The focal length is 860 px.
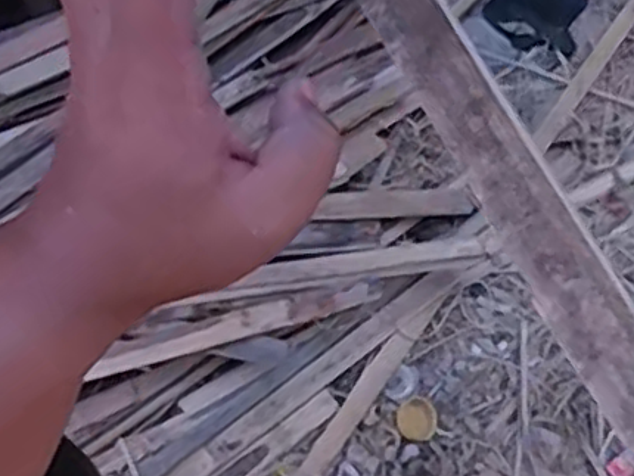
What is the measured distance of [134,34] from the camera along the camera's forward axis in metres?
0.249

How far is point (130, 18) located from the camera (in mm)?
247

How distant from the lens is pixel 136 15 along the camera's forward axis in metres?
0.245

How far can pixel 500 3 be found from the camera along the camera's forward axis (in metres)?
1.010

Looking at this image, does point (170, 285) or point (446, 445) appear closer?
point (170, 285)

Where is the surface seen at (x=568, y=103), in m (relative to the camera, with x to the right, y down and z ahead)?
(0.274, -0.146, 0.915)

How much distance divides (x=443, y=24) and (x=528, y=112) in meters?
0.665

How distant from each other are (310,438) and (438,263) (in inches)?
7.75

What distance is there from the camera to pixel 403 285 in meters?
0.838

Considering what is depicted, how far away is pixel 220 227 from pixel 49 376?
0.089 metres

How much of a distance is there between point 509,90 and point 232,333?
426 millimetres

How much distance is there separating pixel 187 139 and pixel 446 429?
599mm

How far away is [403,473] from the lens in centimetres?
79.0

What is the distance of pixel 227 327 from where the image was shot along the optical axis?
74.7cm

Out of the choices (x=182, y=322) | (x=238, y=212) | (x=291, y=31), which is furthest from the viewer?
(x=291, y=31)

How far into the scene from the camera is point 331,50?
2.998 ft

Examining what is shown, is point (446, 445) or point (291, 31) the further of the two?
point (291, 31)

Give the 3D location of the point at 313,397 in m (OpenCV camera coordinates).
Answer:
(-0.003, 0.146, 0.799)

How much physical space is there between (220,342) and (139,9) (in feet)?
1.737

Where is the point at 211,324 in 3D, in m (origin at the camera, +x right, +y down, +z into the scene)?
(-0.089, 0.074, 0.749)

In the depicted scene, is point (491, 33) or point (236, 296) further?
point (491, 33)

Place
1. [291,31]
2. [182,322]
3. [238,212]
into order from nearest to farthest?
[238,212] → [182,322] → [291,31]

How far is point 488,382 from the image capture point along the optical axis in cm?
82.4
